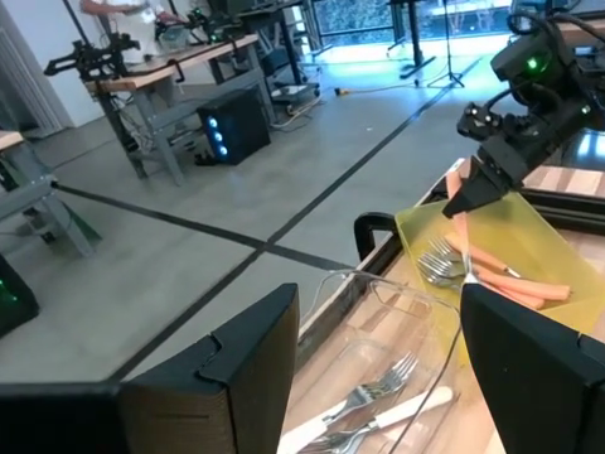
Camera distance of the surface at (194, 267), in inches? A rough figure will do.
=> about 93 inches
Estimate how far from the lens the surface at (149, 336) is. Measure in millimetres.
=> about 1986 millimetres
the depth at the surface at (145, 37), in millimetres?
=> about 3321 millimetres
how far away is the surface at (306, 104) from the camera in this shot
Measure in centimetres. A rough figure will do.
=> about 431 centimetres
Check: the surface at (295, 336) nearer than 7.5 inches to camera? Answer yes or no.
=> yes
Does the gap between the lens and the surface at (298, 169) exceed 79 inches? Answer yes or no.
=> yes
